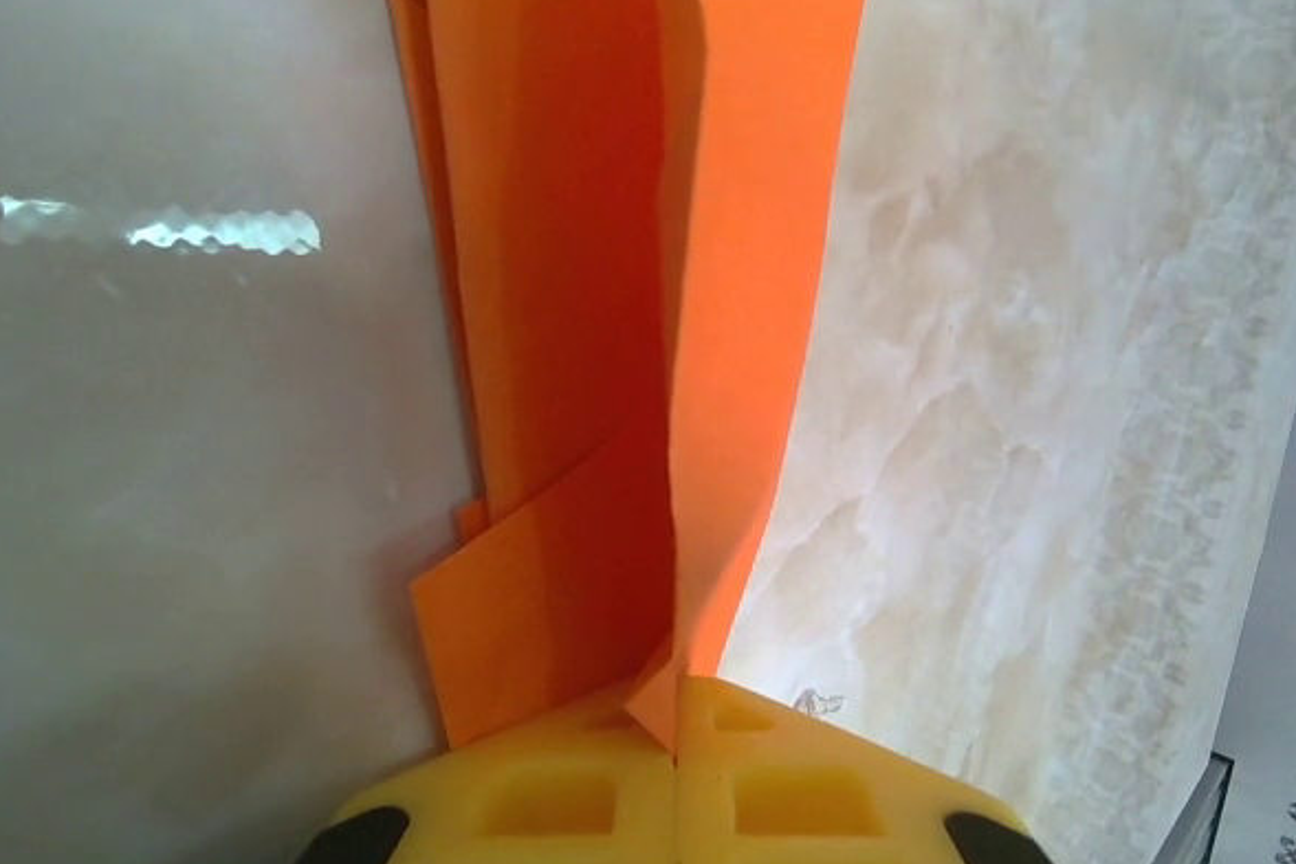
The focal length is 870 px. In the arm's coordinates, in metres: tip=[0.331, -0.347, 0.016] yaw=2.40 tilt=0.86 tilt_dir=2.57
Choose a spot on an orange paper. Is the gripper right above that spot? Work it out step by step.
Orange paper: at (645, 31)
Going straight down, the gripper lands at: (653, 706)
Offset right in the image ≈ -0.003 m
Offset up in the image ≈ 0.069 m
Image right, in the arm's axes = (cos(yaw), sin(yaw)) = (cos(2.40), sin(2.40)) = (-0.737, 0.675)
Image up, in the arm's axes = (-sin(yaw), cos(yaw)) = (-0.675, -0.737)
Move = offset right * image right + offset up * image up = -0.003 * (-0.737, 0.675) + 0.069 * (-0.675, -0.737) = (-0.044, -0.053) m
Goal = tip + move = (0.331, -0.347) + (-0.044, -0.053) = (0.287, -0.400) m
Distance to move = sqrt((-0.044)^2 + (-0.053)^2) = 0.069 m
Lined up (within 0.02 m)? 0.069 >= 0.02, so no
